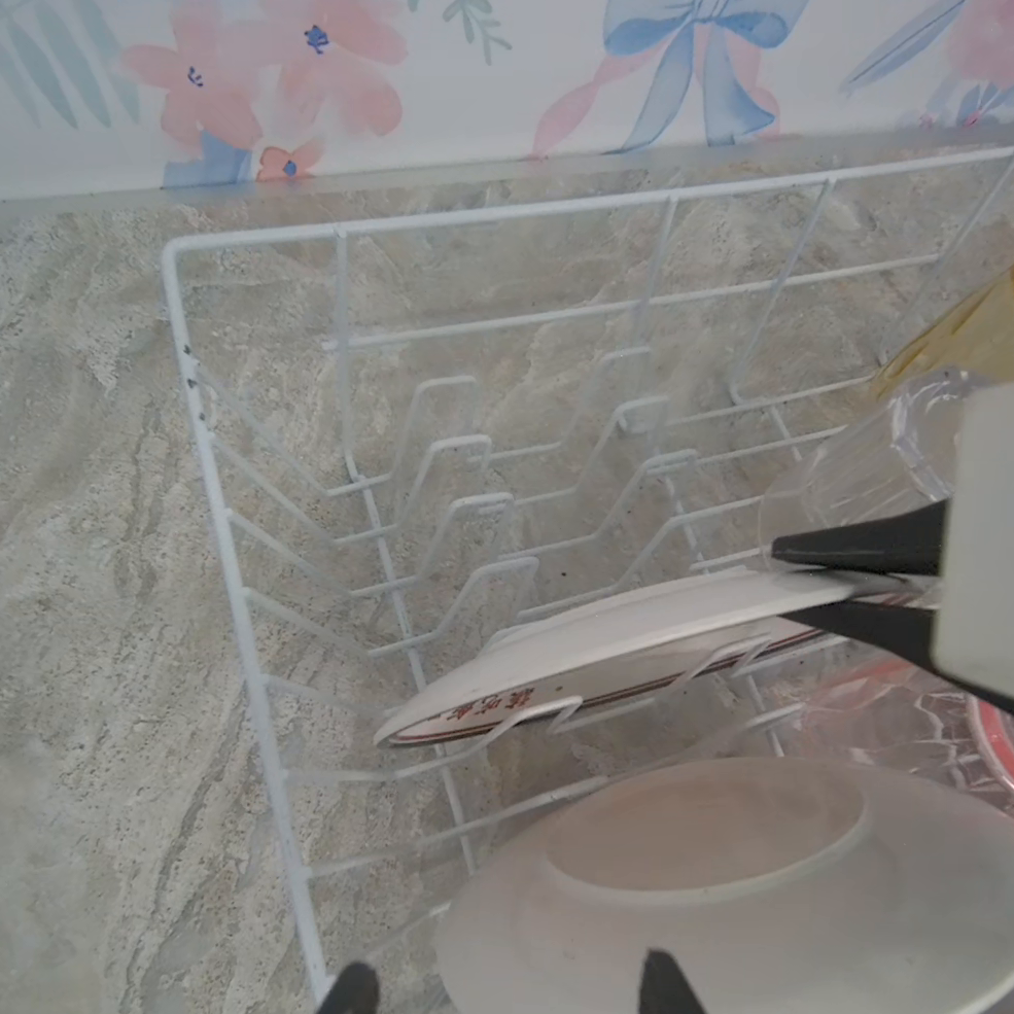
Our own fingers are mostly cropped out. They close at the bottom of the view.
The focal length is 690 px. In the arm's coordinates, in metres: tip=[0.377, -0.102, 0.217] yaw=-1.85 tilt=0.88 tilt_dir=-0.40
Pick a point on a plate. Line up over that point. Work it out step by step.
Plate: pixel (845, 900)
Spot straight below the gripper: (417, 945)
Offset right in the picture ≈ 0.094 m
Offset up in the picture ≈ 0.012 m
Picture right, in the arm's axes = (cos(yaw), sin(yaw)) = (cos(-1.85), sin(-1.85)) = (-0.276, -0.961)
Picture up, in the arm's axes = (-sin(yaw), cos(yaw)) = (0.961, -0.276)
Move = offset right * picture right + offset up * picture up = 0.094 * (-0.276, -0.961) + 0.012 * (0.961, -0.276) = (-0.014, -0.094) m
Goal = tip + move = (0.377, -0.102) + (-0.014, -0.094) = (0.363, -0.196) m
Distance to move = sqrt((-0.014)^2 + (-0.094)^2) = 0.095 m
Lined up before the move (within 0.02 m)? 0.095 >= 0.02, so no
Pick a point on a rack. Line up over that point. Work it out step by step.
Rack: pixel (502, 401)
Spot straight below the gripper: (417, 945)
Offset right in the picture ≈ 0.037 m
Offset up in the picture ≈ 0.252 m
Picture right, in the arm's axes = (cos(yaw), sin(yaw)) = (cos(-1.85), sin(-1.85)) = (-0.276, -0.961)
Picture up, in the arm's axes = (-sin(yaw), cos(yaw)) = (0.961, -0.276)
Move = offset right * picture right + offset up * picture up = 0.037 * (-0.276, -0.961) + 0.252 * (0.961, -0.276) = (0.232, -0.105) m
Goal = tip + move = (0.377, -0.102) + (0.232, -0.105) = (0.609, -0.207) m
Distance to move = sqrt(0.232^2 + (-0.105)^2) = 0.255 m
Lined up before the move (within 0.02 m)? 0.255 >= 0.02, so no
